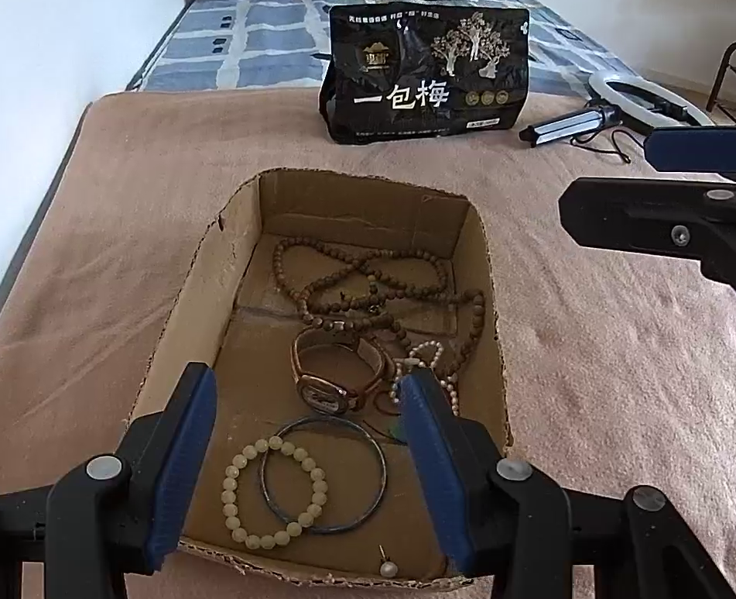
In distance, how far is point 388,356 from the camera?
29.0 centimetres

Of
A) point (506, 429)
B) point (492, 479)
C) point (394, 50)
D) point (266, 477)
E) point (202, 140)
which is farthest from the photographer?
point (202, 140)

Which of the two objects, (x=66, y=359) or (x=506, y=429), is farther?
(x=66, y=359)

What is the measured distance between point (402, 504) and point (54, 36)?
21.18 inches

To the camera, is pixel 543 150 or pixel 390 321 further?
pixel 543 150

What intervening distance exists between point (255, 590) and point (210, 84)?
616 mm

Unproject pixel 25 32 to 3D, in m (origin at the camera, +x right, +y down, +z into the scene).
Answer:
(-0.321, -0.250, 0.314)

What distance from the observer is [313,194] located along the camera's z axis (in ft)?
1.149

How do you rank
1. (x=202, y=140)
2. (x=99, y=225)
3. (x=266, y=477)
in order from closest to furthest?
(x=266, y=477), (x=99, y=225), (x=202, y=140)

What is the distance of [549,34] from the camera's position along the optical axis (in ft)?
3.138

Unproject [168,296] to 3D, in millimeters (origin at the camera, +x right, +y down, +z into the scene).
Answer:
(-145, -1, 328)

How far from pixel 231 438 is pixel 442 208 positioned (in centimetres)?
21.4

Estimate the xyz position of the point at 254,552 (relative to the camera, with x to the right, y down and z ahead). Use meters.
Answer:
(-0.055, 0.133, 0.220)

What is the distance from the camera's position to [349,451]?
26.4cm

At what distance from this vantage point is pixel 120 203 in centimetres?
39.0

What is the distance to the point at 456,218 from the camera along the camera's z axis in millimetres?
347

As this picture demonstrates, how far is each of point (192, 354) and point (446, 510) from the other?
0.212 metres

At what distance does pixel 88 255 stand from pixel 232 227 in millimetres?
140

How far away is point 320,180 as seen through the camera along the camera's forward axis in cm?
34.0

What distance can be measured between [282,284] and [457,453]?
25.7cm

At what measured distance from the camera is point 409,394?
4.67 inches

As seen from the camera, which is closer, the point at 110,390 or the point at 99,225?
the point at 110,390

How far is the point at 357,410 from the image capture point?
0.278 m
